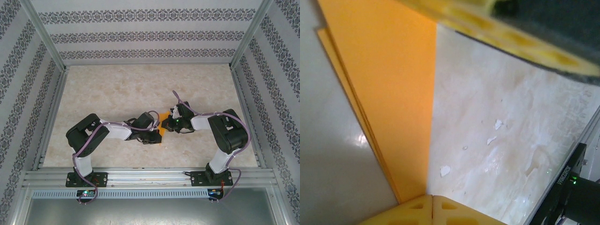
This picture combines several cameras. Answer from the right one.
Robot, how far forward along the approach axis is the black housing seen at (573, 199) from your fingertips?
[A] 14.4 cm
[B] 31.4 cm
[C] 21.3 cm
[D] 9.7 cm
[A]
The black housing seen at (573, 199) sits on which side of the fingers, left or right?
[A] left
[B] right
[B]
